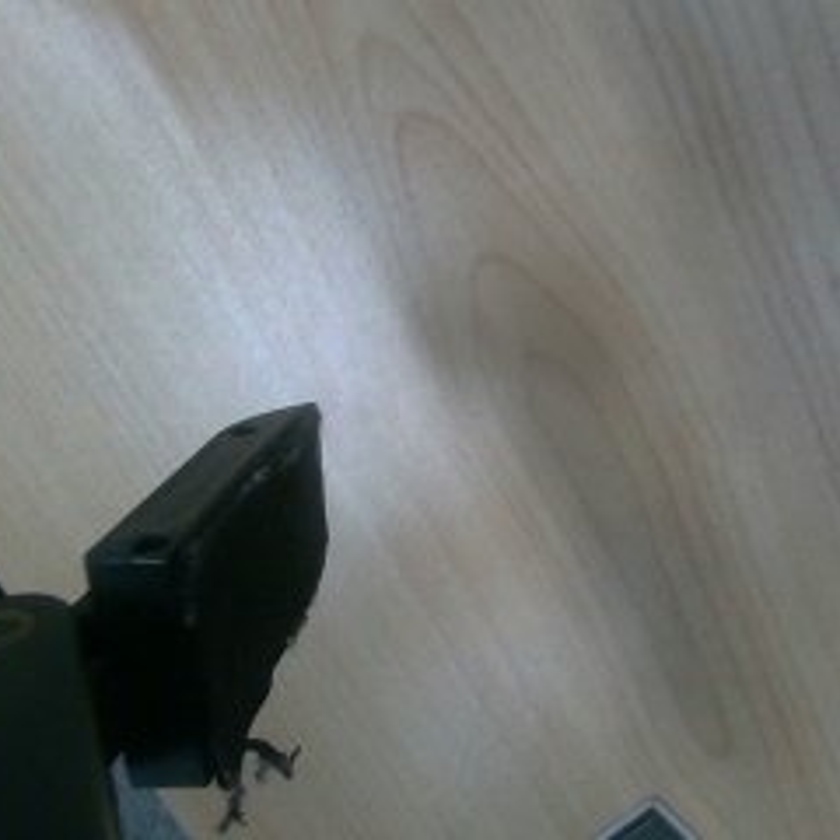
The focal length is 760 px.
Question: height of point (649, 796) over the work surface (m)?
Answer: Roughly 0.000 m

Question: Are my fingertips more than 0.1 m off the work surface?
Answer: No

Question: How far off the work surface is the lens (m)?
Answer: Roughly 0.153 m

